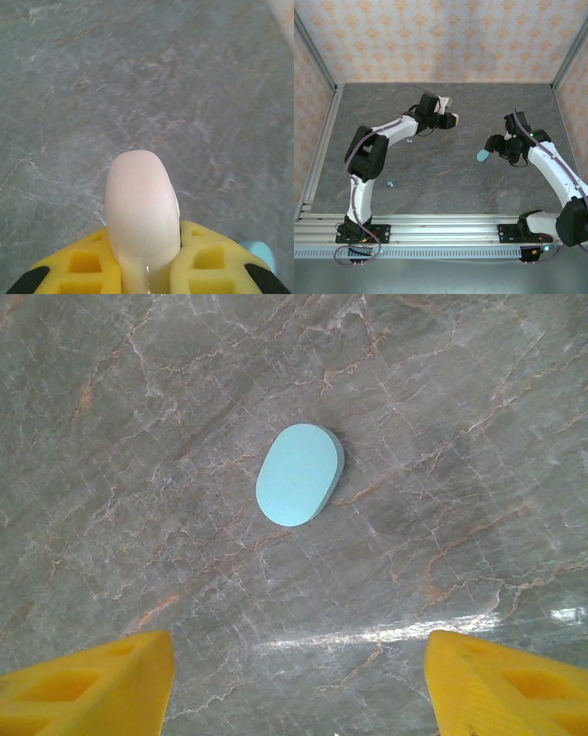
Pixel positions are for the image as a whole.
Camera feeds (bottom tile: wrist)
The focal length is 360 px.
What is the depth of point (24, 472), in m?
0.314
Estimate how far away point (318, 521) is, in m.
0.223
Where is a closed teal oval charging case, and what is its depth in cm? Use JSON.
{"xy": [299, 474], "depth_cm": 19.7}
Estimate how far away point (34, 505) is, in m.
0.316
